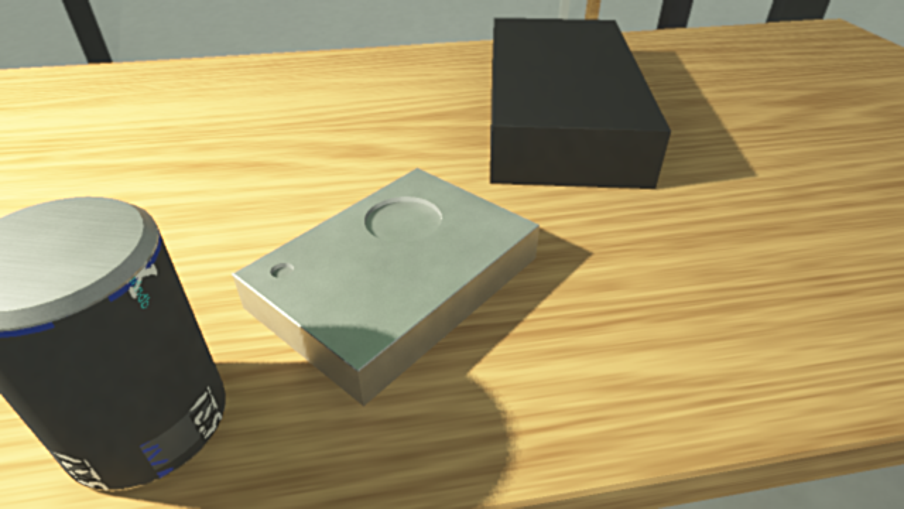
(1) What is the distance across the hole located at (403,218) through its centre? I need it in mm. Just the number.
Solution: 49
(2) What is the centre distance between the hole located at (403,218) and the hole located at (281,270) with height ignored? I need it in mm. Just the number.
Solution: 82
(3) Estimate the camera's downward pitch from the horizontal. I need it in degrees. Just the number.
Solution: 40
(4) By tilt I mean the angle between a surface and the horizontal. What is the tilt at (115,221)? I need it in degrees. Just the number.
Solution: 0
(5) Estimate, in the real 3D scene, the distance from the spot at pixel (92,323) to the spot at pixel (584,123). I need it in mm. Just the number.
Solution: 329
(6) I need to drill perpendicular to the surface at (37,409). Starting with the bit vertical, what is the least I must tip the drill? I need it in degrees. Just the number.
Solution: 90
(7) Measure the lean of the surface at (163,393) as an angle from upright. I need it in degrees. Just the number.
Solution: 0
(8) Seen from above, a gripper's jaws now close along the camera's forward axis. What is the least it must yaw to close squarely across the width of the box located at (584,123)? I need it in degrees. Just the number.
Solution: 86
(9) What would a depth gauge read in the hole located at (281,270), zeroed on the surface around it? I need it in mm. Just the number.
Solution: 3
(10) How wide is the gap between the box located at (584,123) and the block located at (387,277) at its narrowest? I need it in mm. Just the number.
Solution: 50
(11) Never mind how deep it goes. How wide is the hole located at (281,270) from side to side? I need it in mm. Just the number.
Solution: 13
